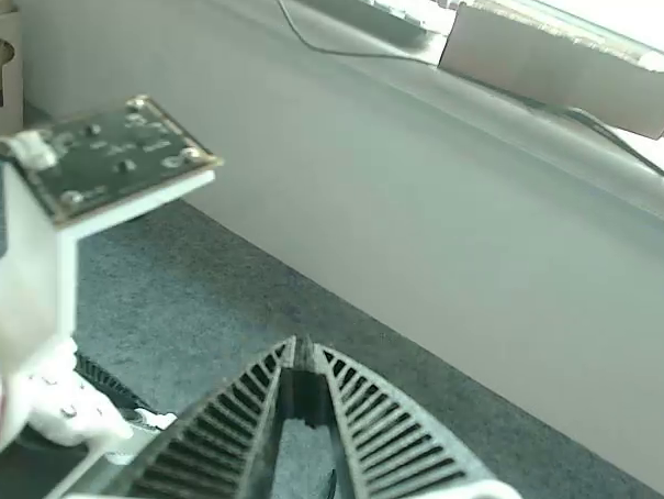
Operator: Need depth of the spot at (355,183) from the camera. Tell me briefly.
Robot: Estimated at 0.492m.
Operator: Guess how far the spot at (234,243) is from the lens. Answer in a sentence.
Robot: I'd estimate 0.588m.
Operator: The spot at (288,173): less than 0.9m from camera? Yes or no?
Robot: yes
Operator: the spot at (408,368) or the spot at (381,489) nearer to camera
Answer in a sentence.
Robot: The spot at (381,489) is the nearer one.
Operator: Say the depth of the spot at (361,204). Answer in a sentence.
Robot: The depth is 0.497m.
